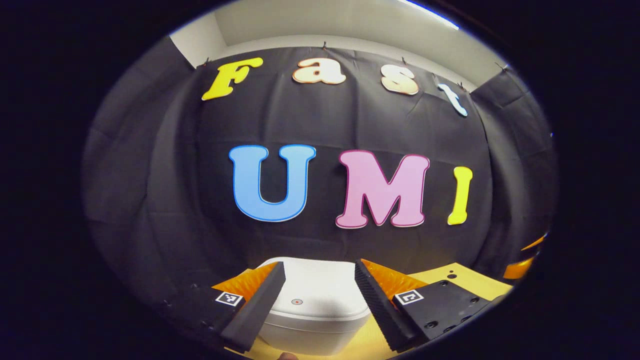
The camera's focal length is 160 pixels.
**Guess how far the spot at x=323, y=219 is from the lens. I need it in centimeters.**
Approximately 55.6cm.

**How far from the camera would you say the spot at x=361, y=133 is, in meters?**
Looks like 0.521m.

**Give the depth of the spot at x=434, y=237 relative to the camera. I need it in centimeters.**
I'd say 54.4cm.

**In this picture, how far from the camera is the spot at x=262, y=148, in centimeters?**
Close to 52.8cm.

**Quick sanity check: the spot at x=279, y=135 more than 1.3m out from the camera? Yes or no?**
No

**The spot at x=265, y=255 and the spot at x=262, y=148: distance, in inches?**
Close to 19.3in.

